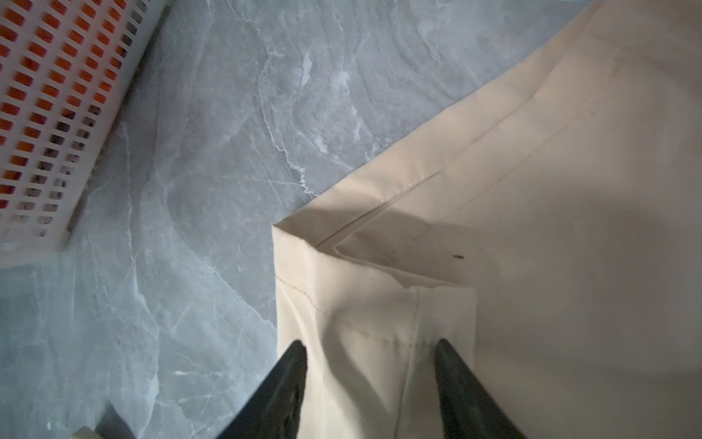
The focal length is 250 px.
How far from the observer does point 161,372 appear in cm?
16.8

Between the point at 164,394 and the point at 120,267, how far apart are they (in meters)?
0.10

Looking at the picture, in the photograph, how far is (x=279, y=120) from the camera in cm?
17.6

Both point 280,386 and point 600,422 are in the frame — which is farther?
point 600,422

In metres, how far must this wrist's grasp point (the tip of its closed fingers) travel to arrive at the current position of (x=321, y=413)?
0.04

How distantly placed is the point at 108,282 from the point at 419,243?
0.826 ft

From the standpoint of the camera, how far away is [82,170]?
21.5 centimetres

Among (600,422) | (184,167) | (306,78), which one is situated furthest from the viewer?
(184,167)

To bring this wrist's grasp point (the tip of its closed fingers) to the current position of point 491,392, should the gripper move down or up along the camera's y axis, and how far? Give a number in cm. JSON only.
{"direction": "down", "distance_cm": 2.7}

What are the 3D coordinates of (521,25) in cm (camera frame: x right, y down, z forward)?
(8.6, -9.8, 13.7)

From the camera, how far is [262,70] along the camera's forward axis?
189 mm

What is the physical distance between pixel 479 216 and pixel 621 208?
0.192ft

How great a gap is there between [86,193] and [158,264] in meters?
0.12

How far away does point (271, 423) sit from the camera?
0.07 m

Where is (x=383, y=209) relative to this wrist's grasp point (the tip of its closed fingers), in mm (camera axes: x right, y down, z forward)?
(11, -52, 47)

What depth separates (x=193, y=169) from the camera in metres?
0.19

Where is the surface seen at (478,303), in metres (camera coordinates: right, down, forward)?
(0.054, 0.042, 0.120)

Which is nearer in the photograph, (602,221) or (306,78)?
(602,221)

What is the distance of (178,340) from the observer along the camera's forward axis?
16.9 cm

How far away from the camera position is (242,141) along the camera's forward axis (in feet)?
0.60

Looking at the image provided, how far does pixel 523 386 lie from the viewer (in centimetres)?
10.9

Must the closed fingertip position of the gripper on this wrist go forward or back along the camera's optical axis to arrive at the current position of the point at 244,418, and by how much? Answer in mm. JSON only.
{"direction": "back", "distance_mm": 36}

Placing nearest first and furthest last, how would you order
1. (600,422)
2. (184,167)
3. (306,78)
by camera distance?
1. (600,422)
2. (306,78)
3. (184,167)

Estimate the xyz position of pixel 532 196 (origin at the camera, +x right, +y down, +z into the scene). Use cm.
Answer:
(8.1, -0.7, 12.1)

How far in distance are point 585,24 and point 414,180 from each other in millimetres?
115

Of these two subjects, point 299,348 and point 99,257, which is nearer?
point 299,348

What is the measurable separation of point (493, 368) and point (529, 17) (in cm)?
17.4
